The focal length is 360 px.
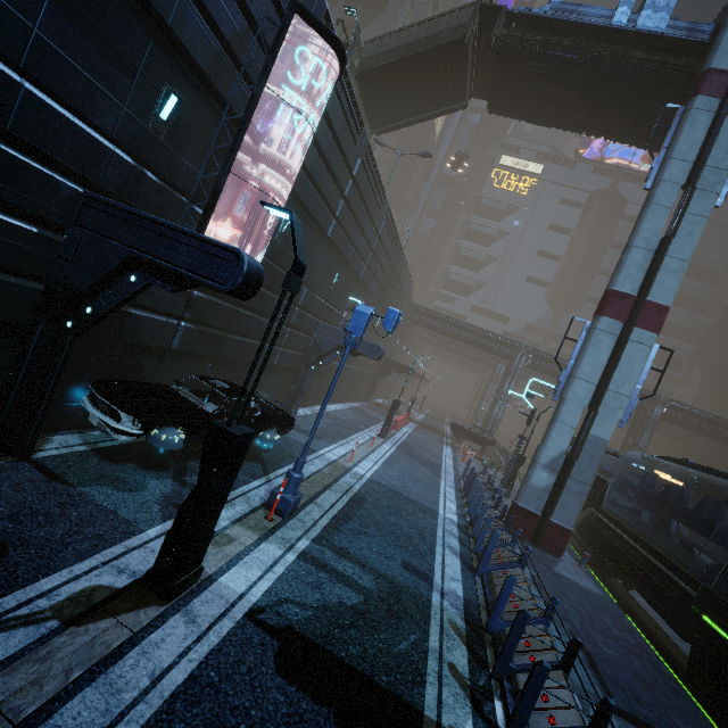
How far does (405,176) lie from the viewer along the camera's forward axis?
69.6 metres

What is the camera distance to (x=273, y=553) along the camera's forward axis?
6996 mm

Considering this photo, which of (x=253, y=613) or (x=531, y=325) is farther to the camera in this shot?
(x=531, y=325)

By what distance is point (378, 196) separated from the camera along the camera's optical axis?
20.1 meters

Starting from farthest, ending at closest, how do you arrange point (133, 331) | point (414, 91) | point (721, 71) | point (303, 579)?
point (414, 91) → point (721, 71) → point (133, 331) → point (303, 579)

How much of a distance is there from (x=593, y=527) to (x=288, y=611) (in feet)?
48.3

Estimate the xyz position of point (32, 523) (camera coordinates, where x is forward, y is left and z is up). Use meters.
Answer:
(5.35, 4.87, -2.35)

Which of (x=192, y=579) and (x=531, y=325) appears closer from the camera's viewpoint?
(x=192, y=579)

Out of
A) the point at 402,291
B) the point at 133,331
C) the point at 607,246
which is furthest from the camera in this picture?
the point at 607,246

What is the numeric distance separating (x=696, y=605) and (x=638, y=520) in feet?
13.3

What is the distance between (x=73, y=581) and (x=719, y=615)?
13.0 m

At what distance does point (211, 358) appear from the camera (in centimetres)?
1191

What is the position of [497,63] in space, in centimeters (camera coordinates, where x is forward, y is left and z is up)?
(1811, -665, 1497)

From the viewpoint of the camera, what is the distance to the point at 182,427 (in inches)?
310

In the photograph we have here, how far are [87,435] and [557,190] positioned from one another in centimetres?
9293

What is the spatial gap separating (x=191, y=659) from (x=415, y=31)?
25.0 m

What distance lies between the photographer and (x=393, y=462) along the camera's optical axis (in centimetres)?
1755

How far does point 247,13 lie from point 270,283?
6986 millimetres

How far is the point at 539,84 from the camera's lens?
1831 cm

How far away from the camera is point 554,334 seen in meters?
76.9

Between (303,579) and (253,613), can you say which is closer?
(253,613)

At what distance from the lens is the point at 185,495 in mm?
7684

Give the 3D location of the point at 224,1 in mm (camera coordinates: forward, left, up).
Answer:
(7438, 2847, 7403)
